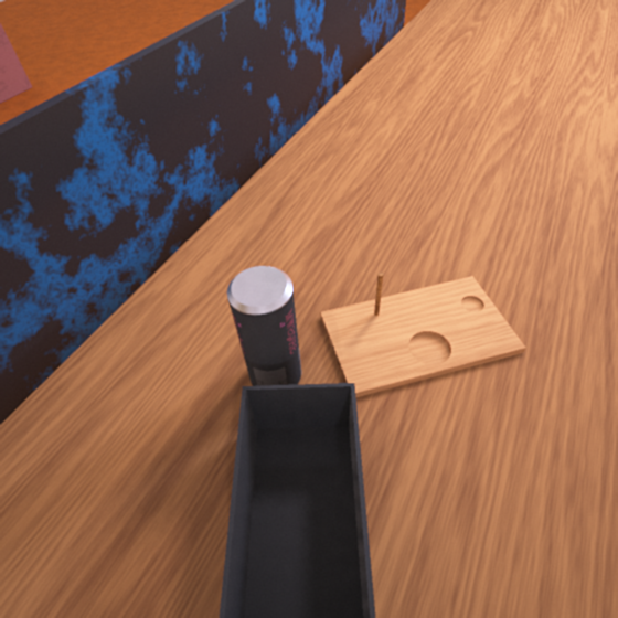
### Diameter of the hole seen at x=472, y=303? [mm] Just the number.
25

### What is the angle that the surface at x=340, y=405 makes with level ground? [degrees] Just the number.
90

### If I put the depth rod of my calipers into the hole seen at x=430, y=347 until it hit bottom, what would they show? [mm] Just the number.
6

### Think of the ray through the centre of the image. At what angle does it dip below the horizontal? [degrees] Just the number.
49

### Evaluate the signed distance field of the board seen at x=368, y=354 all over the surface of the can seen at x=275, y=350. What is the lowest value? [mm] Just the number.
39

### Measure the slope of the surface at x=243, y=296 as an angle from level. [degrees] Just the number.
1

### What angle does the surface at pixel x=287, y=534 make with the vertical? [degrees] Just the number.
90

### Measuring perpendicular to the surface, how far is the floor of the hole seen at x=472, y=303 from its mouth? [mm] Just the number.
4

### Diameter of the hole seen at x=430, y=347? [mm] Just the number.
43

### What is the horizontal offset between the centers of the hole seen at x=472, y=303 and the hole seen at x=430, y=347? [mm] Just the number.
82

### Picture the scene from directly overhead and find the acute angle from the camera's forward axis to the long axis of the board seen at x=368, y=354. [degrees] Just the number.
78

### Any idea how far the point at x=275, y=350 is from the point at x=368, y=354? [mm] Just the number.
120

